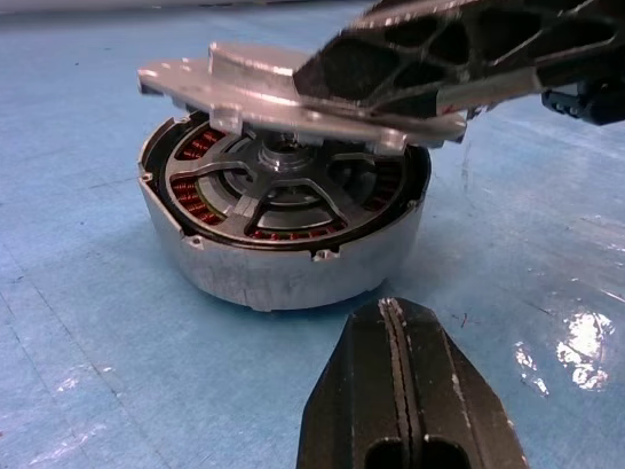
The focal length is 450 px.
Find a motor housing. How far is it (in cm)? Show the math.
Location: (278, 250)
Opposite edges: (143, 196), (413, 241)
Apparent span = √((413 − 143)² + (241 − 196)²) = 274 px
Actual span ≈ 7.8 cm
Depth = focal length × actual span ÷ apparent span = 450 × 7.8 ÷ 274 = 12.8 cm
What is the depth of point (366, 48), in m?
0.096
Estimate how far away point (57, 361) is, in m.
0.117
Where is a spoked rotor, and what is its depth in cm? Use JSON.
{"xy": [285, 193], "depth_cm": 13.1}
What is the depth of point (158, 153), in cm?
13.9
